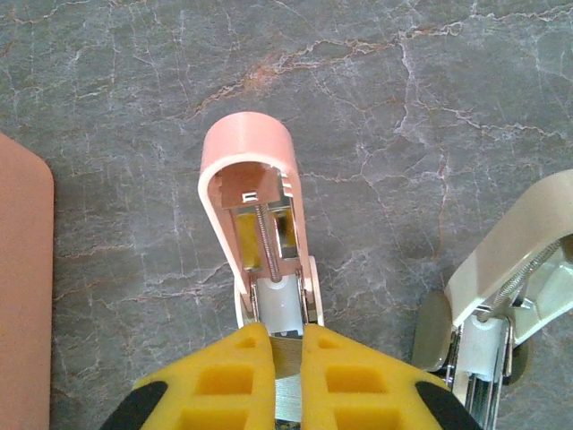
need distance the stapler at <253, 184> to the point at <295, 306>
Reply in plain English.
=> As the crow flies, the stapler at <253, 184> to the point at <295, 306> is 5.0 cm.
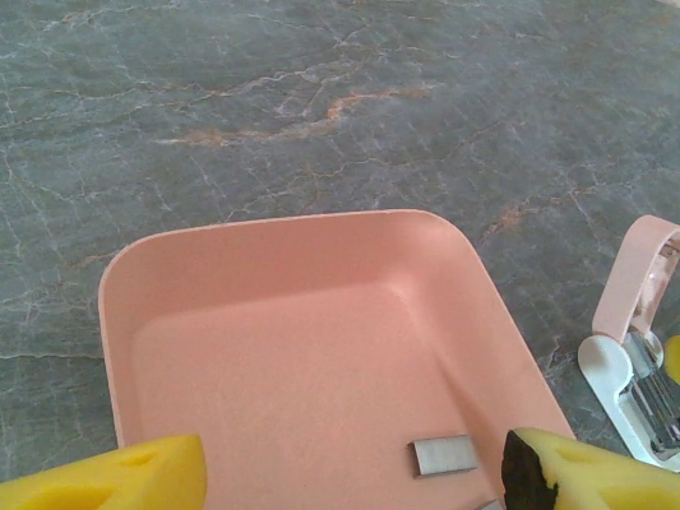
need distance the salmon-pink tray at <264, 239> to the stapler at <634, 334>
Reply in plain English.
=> As the crow flies, the salmon-pink tray at <264, 239> to the stapler at <634, 334> is 17.4 cm.
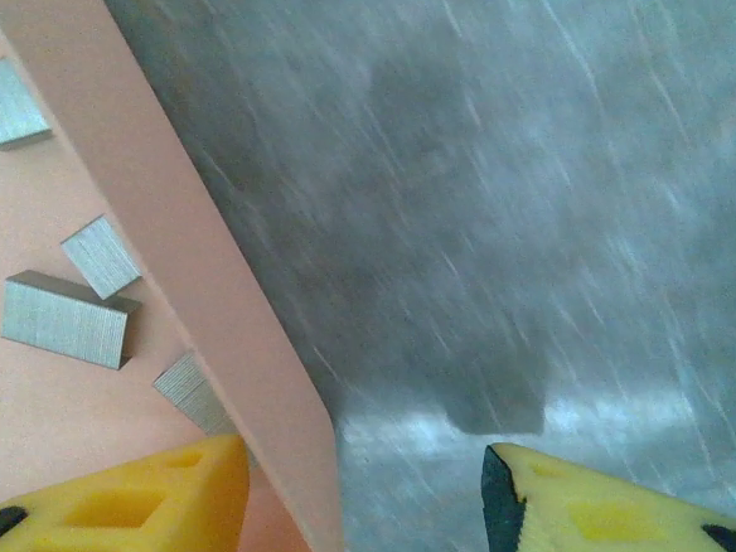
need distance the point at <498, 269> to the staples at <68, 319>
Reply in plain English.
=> As the crow flies, the point at <498, 269> to the staples at <68, 319> is 7.7 cm.
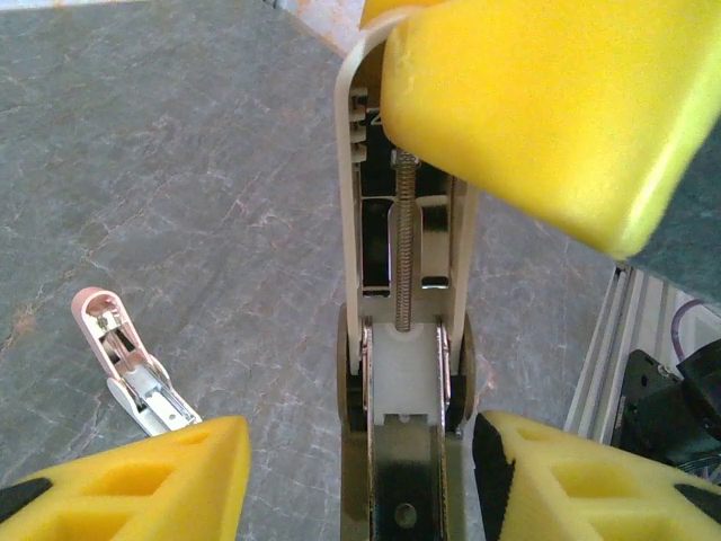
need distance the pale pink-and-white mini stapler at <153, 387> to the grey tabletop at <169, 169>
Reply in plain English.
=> As the crow flies, the pale pink-and-white mini stapler at <153, 387> to the grey tabletop at <169, 169> is 22.6 cm.
